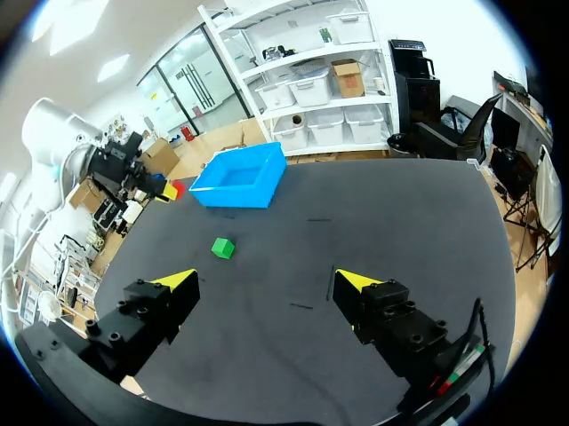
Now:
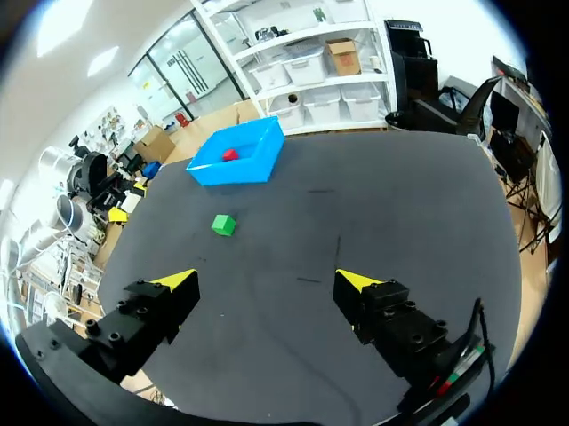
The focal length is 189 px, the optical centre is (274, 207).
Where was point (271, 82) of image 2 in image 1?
[276, 102]
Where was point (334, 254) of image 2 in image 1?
[328, 280]
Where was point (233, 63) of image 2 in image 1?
[239, 81]
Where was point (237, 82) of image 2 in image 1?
[243, 100]
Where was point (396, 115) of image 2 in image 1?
[398, 138]
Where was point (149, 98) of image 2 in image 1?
[156, 109]
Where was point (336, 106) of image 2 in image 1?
[339, 128]
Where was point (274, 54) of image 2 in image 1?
[280, 74]
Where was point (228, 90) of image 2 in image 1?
[234, 106]
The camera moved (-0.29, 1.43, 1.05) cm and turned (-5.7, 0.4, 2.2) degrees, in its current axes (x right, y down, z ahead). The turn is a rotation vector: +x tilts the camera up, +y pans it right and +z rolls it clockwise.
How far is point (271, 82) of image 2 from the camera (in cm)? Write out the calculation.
In image 1: (276, 102)
Lens distortion: too large to triangulate
Depth by eye ≈ 125.3 cm
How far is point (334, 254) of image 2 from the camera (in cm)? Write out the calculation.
In image 1: (328, 280)
Lens distortion: too large to triangulate
Depth by eye ≈ 25.4 cm
